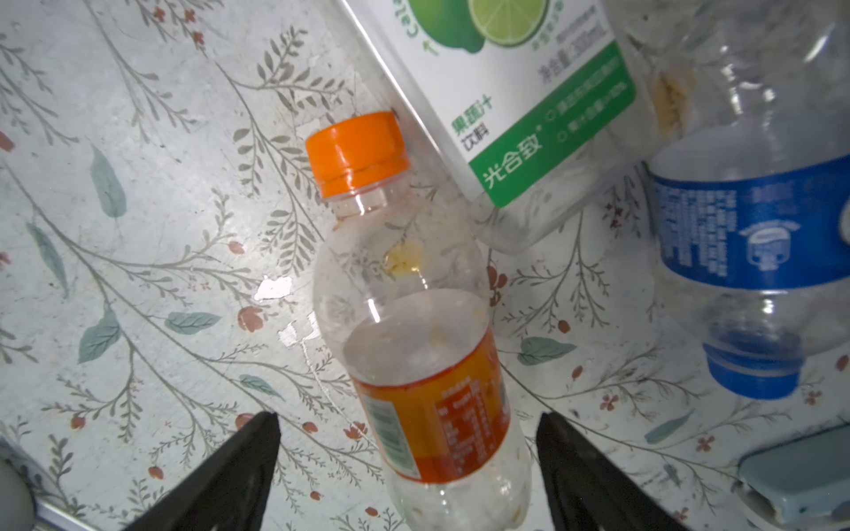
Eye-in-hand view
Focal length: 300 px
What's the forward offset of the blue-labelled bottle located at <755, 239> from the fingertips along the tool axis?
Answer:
Estimated 2.9 centimeters.
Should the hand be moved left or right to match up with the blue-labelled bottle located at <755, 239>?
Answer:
Right, that's it.
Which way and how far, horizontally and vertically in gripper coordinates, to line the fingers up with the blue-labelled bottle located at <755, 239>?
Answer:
You'd move 11.7 centimeters right and 4.8 centimeters up.
